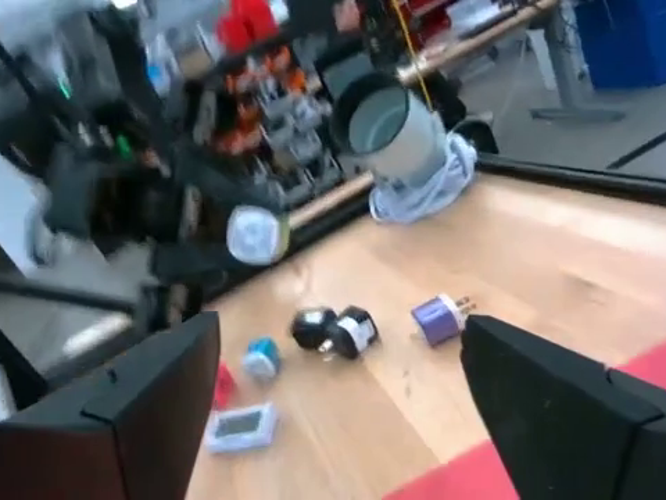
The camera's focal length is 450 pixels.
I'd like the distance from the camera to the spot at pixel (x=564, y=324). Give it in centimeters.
35.3 centimeters.

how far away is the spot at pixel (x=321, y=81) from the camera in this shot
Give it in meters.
2.183 meters.

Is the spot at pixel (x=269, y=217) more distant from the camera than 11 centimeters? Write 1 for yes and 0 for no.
1

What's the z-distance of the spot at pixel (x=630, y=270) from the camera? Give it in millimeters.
373 millimeters.

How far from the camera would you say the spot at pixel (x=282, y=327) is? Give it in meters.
0.521 meters.

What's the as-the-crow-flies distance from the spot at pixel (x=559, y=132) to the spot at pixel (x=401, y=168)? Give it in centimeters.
256.2 centimeters.

